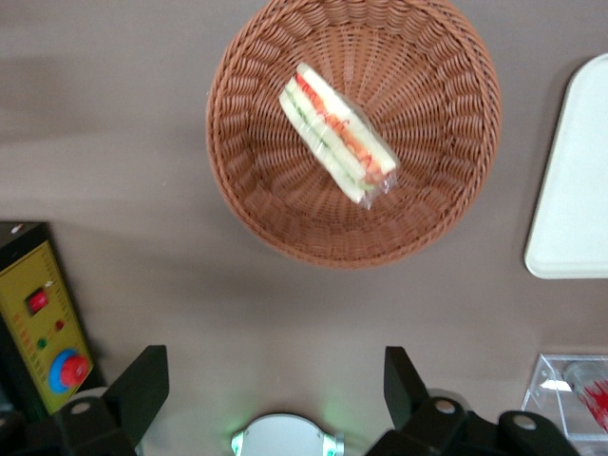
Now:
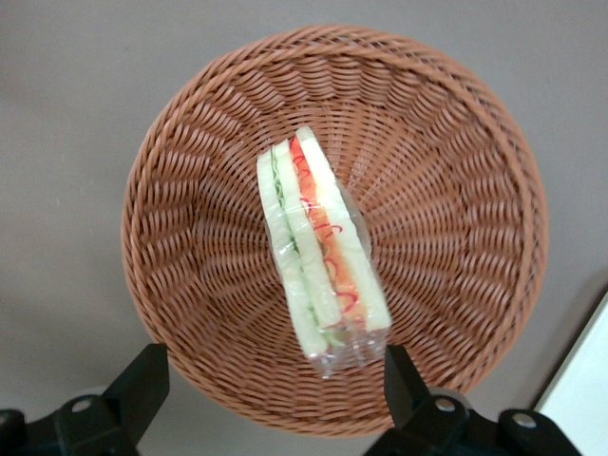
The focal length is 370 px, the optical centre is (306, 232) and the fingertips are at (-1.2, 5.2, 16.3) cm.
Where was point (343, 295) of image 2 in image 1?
[363, 159]
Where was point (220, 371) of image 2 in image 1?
[312, 247]
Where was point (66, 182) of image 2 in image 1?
[164, 168]
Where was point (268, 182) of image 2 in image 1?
[292, 112]
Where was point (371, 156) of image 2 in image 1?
[353, 62]
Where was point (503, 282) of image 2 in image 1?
[476, 112]
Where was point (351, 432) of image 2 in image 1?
[409, 252]
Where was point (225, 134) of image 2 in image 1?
[251, 90]
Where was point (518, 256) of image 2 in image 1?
[479, 91]
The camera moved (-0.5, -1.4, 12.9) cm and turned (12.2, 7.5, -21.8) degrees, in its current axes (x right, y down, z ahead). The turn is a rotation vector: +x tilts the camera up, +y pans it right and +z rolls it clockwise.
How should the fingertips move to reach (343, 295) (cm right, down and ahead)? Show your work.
Same point in image 1: (363, 159)
Lens distortion: small
Without the rotation = (363, 159) rotated by (-12.2, -7.5, 21.8) degrees = (322, 254)
Disparity in y = 254 - 295 = -41 px
Pixels from centre = 254 - 232 = 22 px
Depth = (focal length * move down - pixels from centre * move ahead) / disparity = (370 * (-1.4) - 22 * 12.9) / (-41) = (-518 - 283.8) / (-41) = -801.8 / (-41) = 19.6 cm
Right of the camera = (x - centre x) * depth / focal length = (343 - 306) * 19.6 / 370 = 2.0 cm
Down from the camera = (y - centre y) * depth / focal length = (295 - 232) * 19.6 / 370 = 3.3 cm
From the fingertips = (right, down, depth) - fingertips = (2.0, 3.3, 19.6) - (-1.2, 5.2, 16.3) = (3.2, -1.9, 3.3) cm
Is that point where the fingertips would close? no
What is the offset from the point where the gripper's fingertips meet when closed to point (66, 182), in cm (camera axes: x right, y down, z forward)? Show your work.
Same point in image 1: (164, 168)
Lens distortion: small
Without the rotation = (164, 168) rotated by (-12.2, -7.5, 21.8) degrees = (132, 186)
Disparity in x = 132 - 66 = 66 px
Pixels from centre = 132 - 306 = -174 px
Depth = (focal length * move right - pixels from centre * move ahead) / disparity = (370 * (-0.5) - (-174) * 12.9) / 66 = (-185 - (-2244.6)) / 66 = 2059.6 / 66 = 31.2 cm
Right of the camera ≈ -20.5 cm
Down from the camera ≈ -4.3 cm
From the fingertips = (right, down, depth) - fingertips = (-20.5, -4.3, 31.2) - (-1.2, 5.2, 16.3) = (-19.3, -9.5, 14.9) cm
Is that point where the fingertips would close? no
